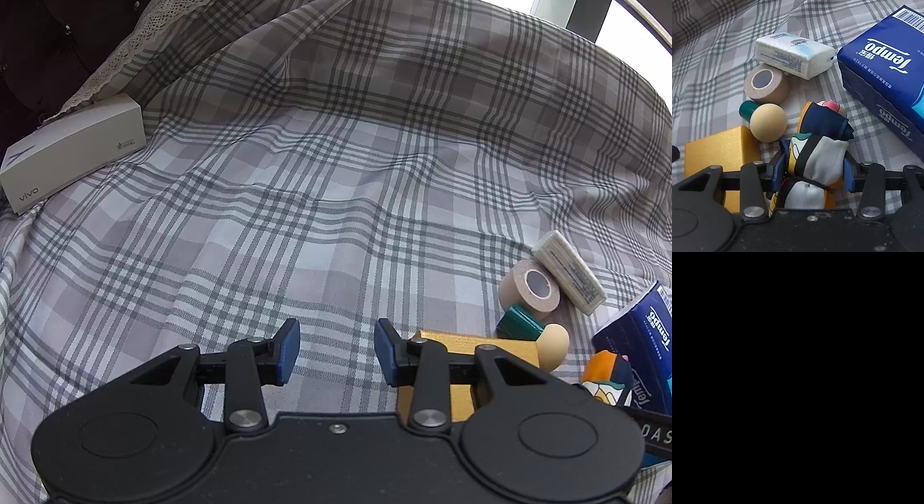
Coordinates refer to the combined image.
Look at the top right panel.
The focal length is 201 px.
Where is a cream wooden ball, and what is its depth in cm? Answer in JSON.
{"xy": [768, 123], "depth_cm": 18.0}
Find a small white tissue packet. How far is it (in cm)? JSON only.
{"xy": [793, 54], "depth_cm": 18.9}
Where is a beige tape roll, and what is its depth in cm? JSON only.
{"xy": [766, 83], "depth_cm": 21.4}
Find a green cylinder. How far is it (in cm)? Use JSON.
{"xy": [747, 110], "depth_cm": 20.8}
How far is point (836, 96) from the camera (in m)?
0.21
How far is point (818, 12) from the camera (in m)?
0.28
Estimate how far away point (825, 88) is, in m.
0.22
